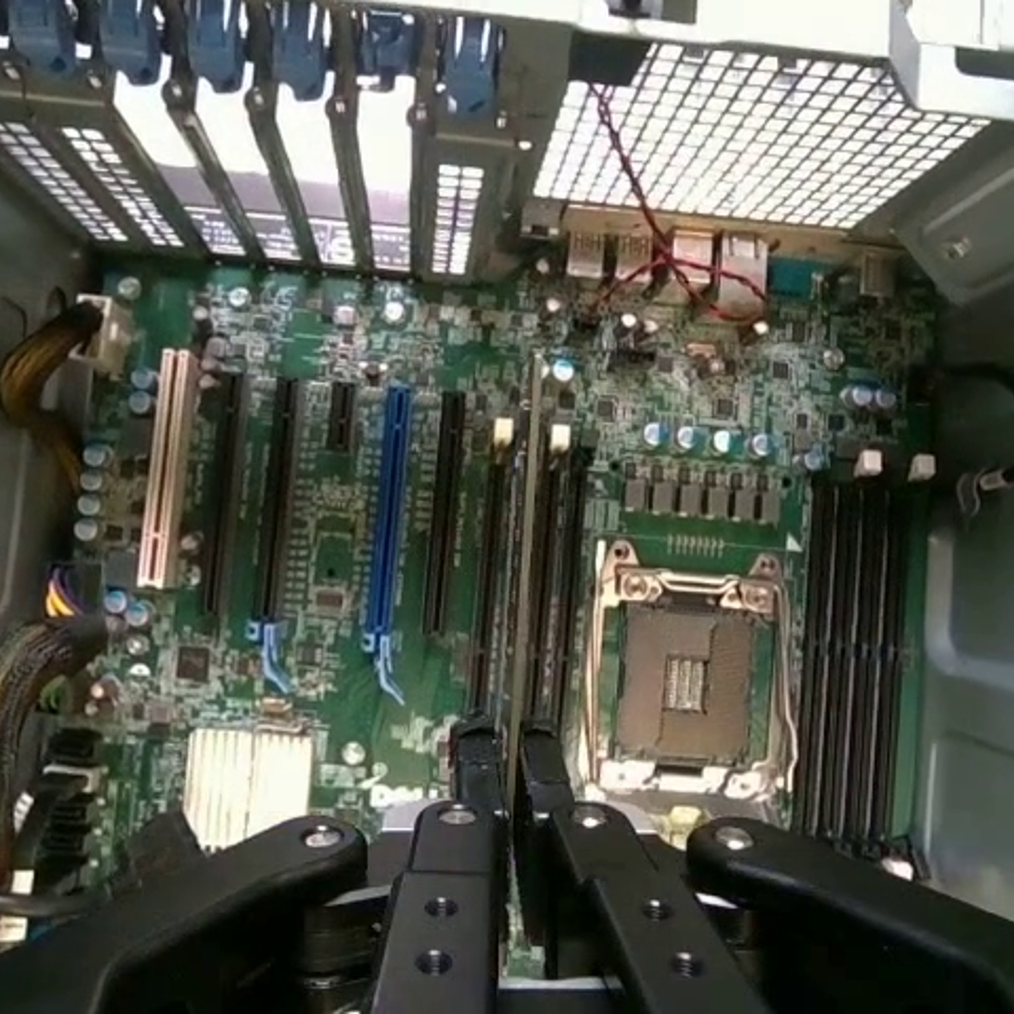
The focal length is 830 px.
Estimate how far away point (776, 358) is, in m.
0.320
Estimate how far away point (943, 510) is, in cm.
31.2
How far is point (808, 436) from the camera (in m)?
0.318
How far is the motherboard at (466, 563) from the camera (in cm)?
30.1
